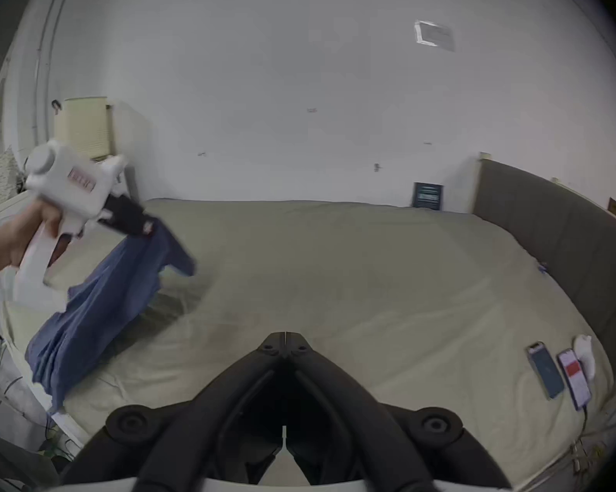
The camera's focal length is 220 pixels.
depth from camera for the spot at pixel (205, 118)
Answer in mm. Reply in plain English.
1010mm or so.
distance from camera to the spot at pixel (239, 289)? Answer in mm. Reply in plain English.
I'd estimate 479mm.
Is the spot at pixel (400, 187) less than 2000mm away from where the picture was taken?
yep
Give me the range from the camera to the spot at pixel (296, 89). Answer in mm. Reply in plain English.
The depth is 920mm.
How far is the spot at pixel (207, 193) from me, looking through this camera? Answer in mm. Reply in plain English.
The depth is 1222mm.
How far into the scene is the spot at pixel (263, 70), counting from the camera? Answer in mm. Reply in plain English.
Estimated at 874mm.
